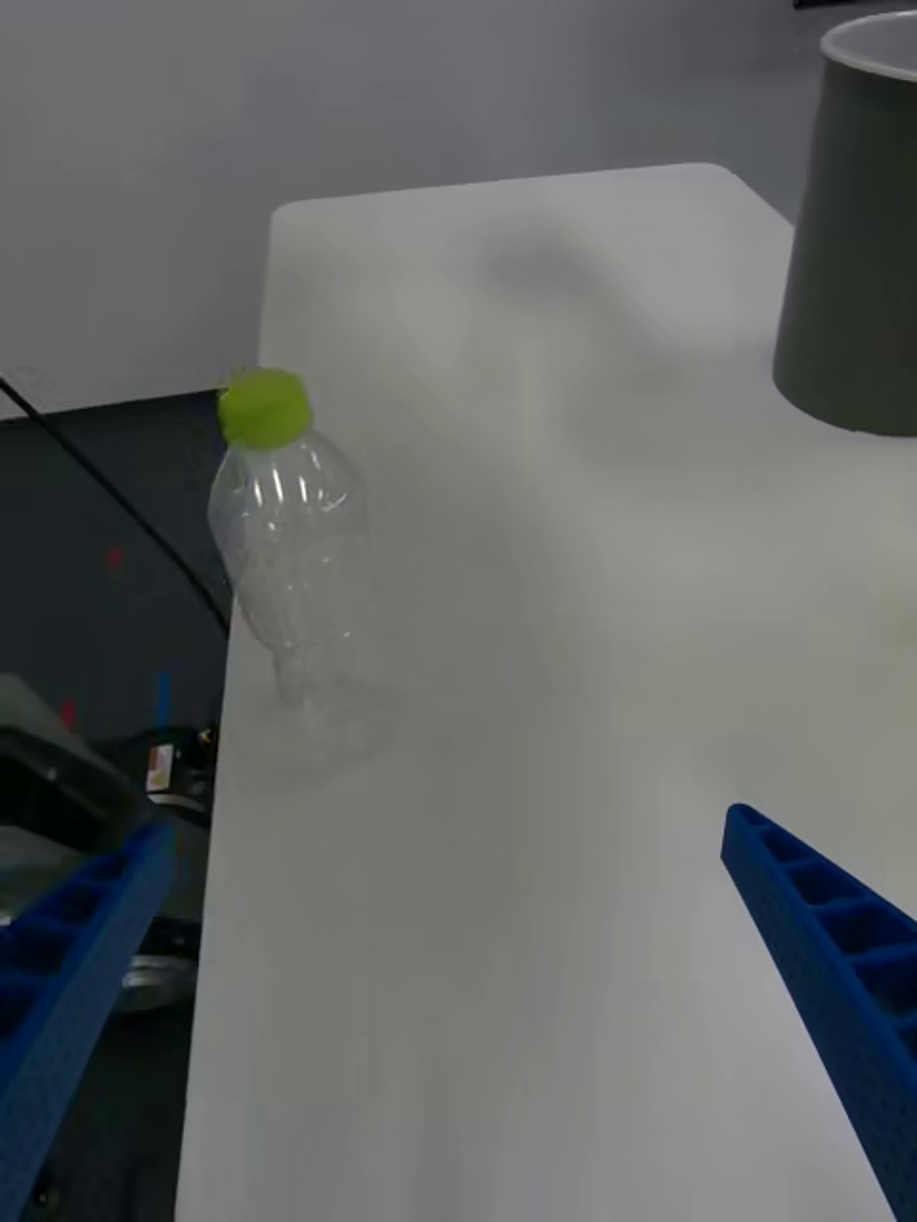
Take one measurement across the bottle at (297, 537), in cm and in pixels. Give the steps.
Real size ≈ 6.0 cm
Edges: (214, 537), (367, 537)
Size in the image = 367 - 214 = 153 px
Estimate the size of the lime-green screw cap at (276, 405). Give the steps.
Real size ≈ 3.1 cm
Edges: (221, 419), (308, 398)
Size in the image = √((308 - 221)² + (419 - 398)²) = 89 px
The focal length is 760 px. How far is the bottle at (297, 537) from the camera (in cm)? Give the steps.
Depth = focal length × real size / size in the image = 760 × 6.0 / 153 = 29.8 cm
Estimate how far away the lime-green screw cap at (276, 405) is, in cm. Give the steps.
Depth = focal length × real size / size in the image = 760 × 3.1 / 89 = 26.5 cm
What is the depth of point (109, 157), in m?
1.563
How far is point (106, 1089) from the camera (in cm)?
91.8
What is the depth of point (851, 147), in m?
0.462
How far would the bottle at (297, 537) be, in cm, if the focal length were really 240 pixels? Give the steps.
Depth = focal length × real size / size in the image = 240 × 6.0 / 153 = 9.4 cm
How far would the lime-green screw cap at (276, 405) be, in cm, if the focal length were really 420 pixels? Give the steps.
Depth = focal length × real size / size in the image = 420 × 3.1 / 89 = 14.6 cm
